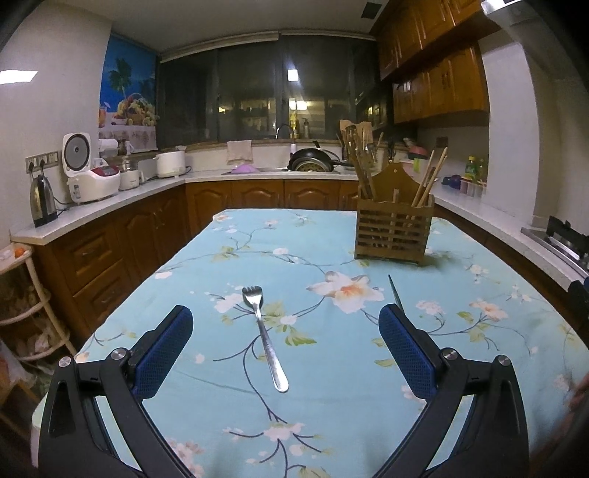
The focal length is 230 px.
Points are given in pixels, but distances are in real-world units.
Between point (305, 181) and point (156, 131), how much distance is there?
1759 mm

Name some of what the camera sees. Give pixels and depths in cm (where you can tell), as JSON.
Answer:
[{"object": "white counter", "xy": [110, 199]}, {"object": "metal fork", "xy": [265, 336], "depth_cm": 24.0}, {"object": "rack", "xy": [22, 313]}, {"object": "blue floral tablecloth", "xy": [331, 353], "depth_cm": 21.6}, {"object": "wooden utensil holder", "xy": [393, 231], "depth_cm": 38.0}, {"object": "rice cooker", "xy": [90, 175]}]

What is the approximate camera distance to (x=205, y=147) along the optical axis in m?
1.90

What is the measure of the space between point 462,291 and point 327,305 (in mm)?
243

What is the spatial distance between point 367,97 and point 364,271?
206.4 cm

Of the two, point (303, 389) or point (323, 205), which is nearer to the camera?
point (303, 389)

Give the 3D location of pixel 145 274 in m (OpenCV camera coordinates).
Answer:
(-0.746, 0.178, 1.062)

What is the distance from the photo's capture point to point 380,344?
0.22 m

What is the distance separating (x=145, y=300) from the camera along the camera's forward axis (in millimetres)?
287

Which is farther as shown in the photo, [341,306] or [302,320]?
[341,306]

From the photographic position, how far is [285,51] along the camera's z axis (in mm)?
1626

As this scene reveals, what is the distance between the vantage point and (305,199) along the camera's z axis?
4.732 feet

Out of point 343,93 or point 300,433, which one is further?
point 343,93

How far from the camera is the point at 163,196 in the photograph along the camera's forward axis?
123.5 centimetres

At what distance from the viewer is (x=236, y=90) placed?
5.955ft

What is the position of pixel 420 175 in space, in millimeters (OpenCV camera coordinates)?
(944, -453, 1307)

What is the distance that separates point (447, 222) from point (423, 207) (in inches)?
16.77

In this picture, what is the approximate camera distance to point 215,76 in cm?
175.5
